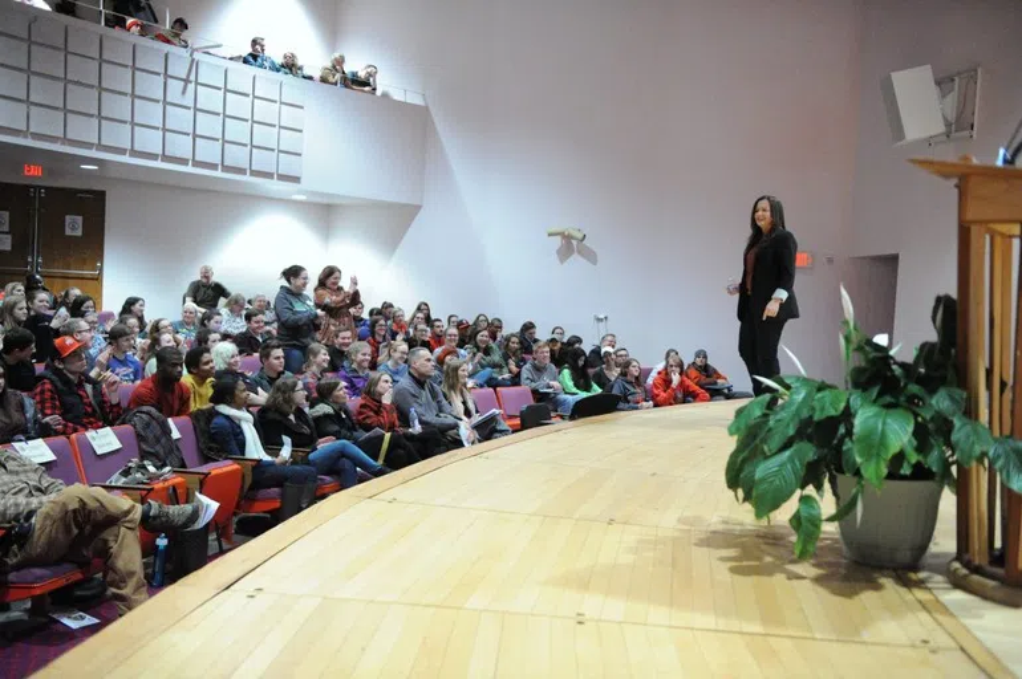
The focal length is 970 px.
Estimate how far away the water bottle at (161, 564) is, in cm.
388.1
